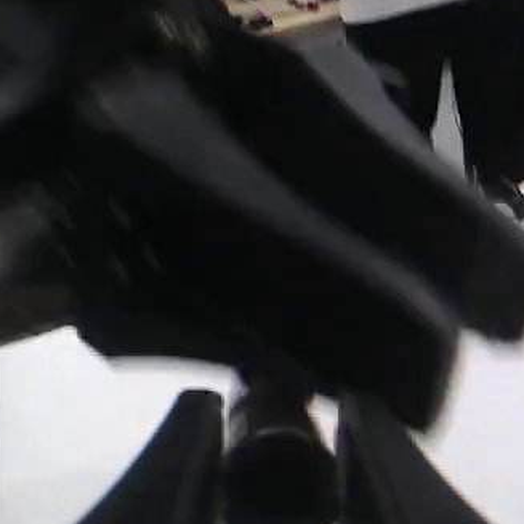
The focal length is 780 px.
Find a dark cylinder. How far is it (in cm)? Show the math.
Pixel: (278, 489)
Endpoints: (223, 468), (337, 468)
Apparent size = 337 - 223 = 114 px
Actual size ≈ 1.6 cm
Depth = focal length × actual size / apparent size = 780 × 1.6 / 114 = 10.9 cm
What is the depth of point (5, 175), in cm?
15.6
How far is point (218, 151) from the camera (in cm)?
15.4
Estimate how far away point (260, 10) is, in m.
1.893
